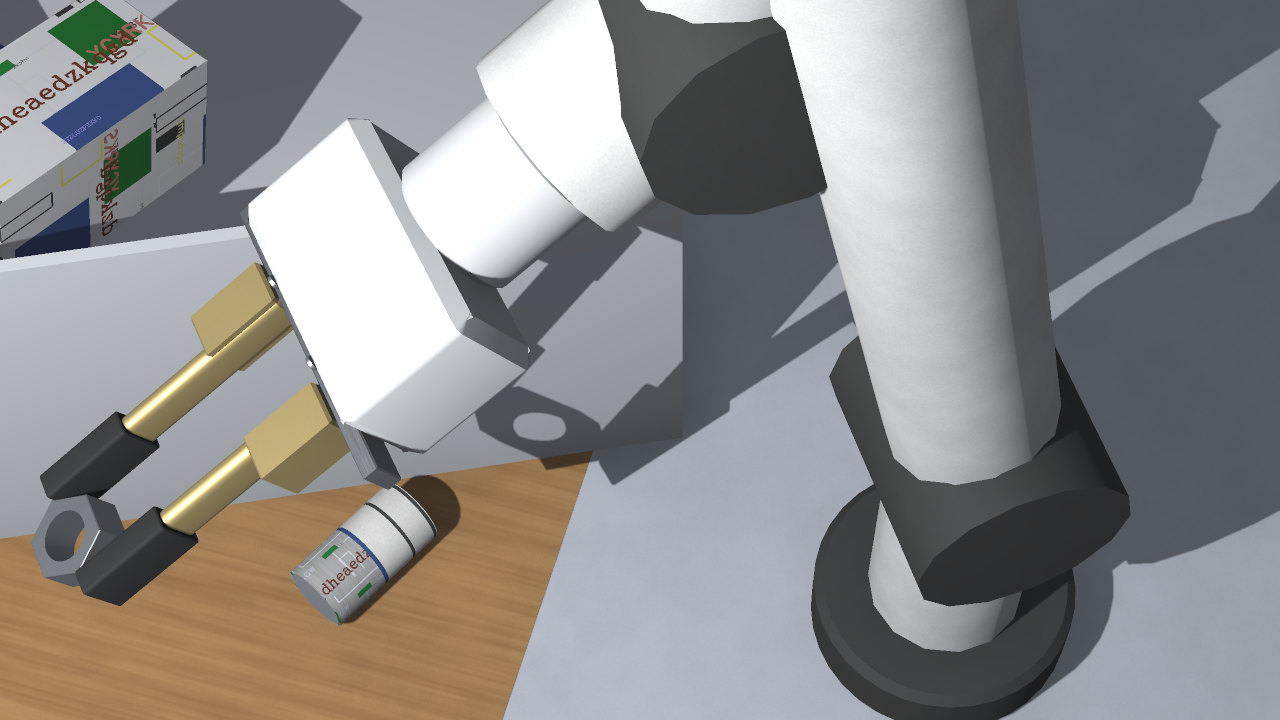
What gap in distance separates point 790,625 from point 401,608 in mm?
177

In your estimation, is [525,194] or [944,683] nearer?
[525,194]

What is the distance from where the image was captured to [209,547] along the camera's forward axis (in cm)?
108.7

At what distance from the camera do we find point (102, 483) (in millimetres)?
763

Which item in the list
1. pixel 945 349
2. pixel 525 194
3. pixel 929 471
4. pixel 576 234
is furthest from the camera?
pixel 576 234

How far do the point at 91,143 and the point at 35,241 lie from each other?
5.1 centimetres

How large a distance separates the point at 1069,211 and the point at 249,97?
1.383 feet

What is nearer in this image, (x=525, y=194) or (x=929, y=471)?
(x=525, y=194)

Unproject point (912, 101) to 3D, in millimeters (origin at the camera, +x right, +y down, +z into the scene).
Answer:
(74, -70, 636)

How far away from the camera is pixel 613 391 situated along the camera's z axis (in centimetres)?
106.3

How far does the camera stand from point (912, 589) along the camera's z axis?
0.979 meters

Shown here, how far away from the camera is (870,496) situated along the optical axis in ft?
3.466

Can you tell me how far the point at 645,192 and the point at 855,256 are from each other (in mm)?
83

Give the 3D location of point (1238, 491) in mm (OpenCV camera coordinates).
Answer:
(279, 61, 1093)

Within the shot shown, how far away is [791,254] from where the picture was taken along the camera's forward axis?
1.162 meters

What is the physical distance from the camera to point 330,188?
720mm

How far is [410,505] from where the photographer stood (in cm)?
106.0
